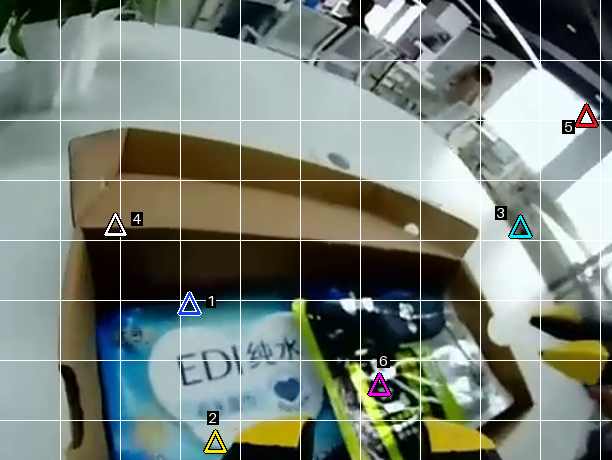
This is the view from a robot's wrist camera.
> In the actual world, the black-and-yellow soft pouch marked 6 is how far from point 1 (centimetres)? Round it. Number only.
12
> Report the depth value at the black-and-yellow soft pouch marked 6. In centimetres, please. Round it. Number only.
15
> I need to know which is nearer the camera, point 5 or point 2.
point 2
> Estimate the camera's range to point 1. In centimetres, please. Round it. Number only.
17
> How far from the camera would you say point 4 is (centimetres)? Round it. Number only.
12
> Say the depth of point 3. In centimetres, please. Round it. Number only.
328
